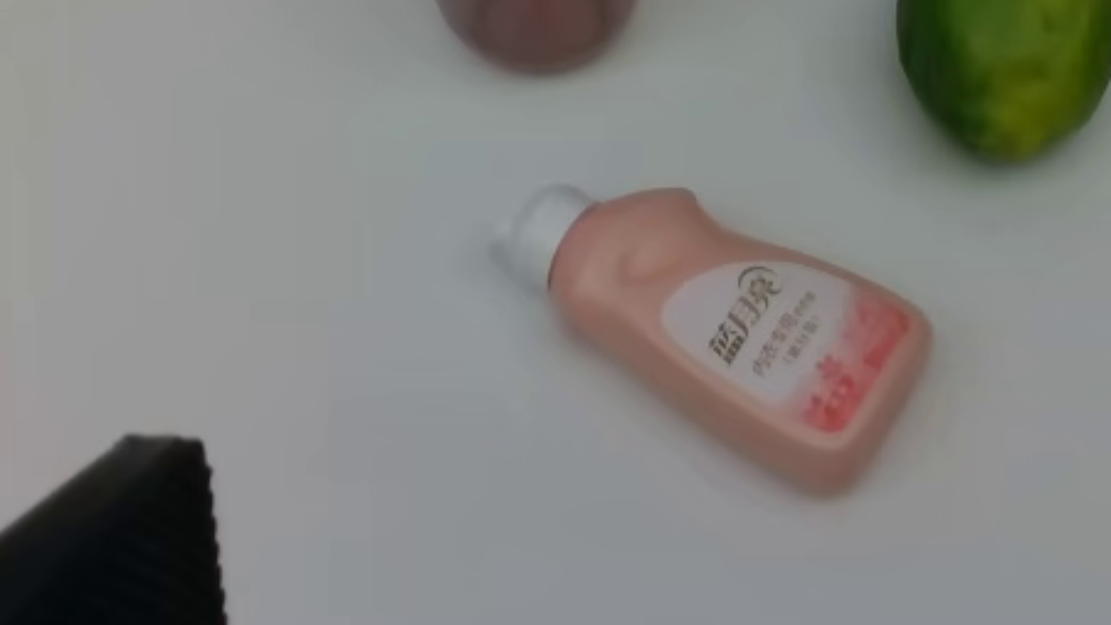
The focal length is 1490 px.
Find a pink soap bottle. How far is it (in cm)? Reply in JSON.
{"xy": [773, 347], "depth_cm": 37.4}
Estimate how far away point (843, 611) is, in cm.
36.8
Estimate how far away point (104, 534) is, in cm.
10.2
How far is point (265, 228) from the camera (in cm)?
43.4
